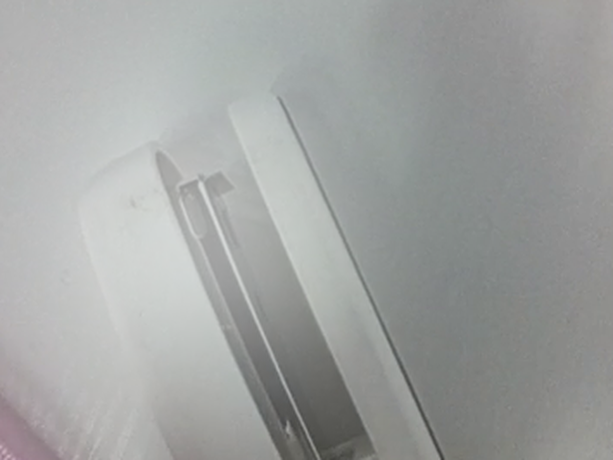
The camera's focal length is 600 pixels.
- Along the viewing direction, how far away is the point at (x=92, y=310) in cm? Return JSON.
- {"answer_cm": 12}
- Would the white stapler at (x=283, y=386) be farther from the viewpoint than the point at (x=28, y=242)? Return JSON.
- {"answer": false}
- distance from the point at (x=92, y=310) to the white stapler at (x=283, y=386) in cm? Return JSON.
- {"answer_cm": 5}
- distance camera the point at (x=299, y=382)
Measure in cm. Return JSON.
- {"answer_cm": 11}
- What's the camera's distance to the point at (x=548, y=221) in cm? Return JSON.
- {"answer_cm": 12}
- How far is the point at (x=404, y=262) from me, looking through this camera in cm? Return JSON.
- {"answer_cm": 12}
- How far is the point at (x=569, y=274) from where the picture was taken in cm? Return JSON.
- {"answer_cm": 12}
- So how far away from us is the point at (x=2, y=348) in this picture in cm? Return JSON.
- {"answer_cm": 12}
